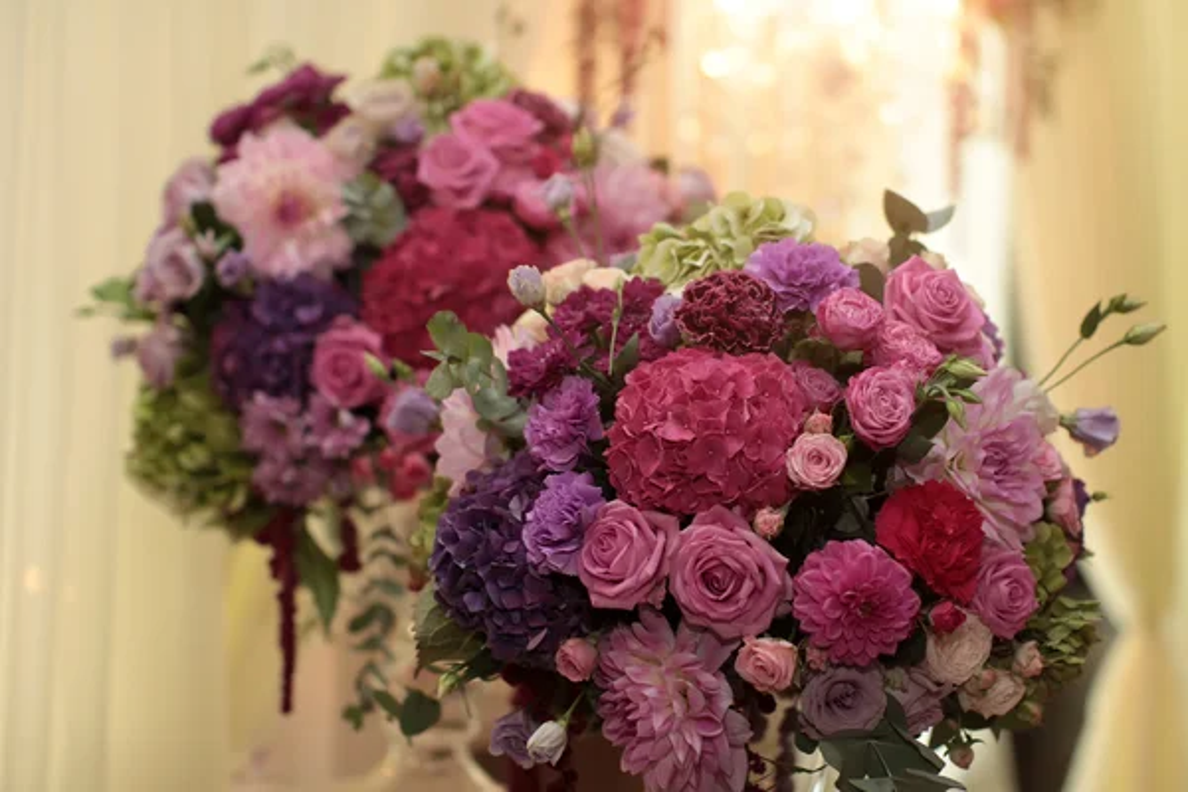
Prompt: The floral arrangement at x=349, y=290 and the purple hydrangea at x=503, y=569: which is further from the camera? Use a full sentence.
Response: Between the floral arrangement at x=349, y=290 and the purple hydrangea at x=503, y=569, the object deeper in the scene is the floral arrangement.

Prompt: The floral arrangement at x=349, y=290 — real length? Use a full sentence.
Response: The length of the floral arrangement at x=349, y=290 is about 51 centimetres.

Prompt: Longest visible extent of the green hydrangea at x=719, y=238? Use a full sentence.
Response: The estimated length of the green hydrangea at x=719, y=238 is 14 centimetres.

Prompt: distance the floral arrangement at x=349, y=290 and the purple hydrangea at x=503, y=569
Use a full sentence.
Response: The estimated distance from the purple hydrangea at x=503, y=569 to the floral arrangement at x=349, y=290 is 58 centimetres.

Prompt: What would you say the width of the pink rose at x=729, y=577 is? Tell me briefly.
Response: The pink rose at x=729, y=577 measures 9 centimetres across.

